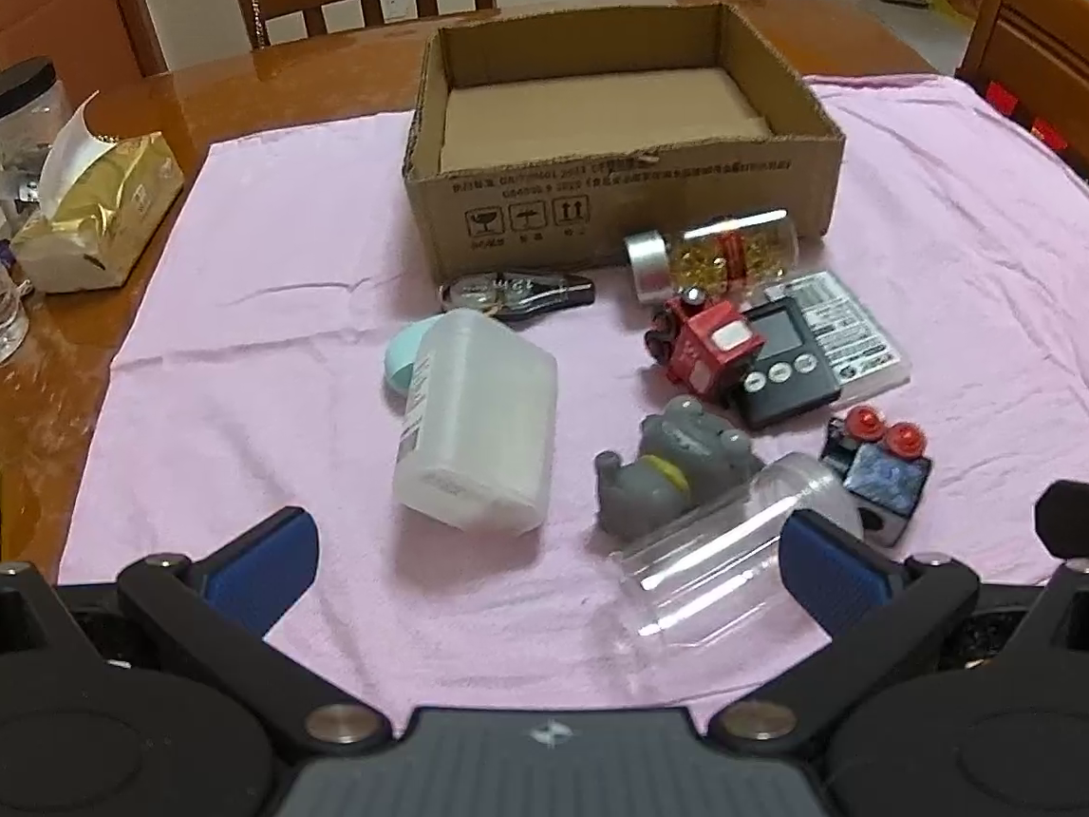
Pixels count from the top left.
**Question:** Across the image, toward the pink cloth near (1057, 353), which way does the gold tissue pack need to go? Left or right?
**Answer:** right

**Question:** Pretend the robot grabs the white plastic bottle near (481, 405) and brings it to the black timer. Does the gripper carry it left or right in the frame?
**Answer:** right

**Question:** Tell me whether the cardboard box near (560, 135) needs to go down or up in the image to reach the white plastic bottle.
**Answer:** down

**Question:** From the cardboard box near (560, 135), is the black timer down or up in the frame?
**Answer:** down

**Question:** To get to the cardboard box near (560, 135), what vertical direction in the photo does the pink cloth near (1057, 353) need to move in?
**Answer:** up

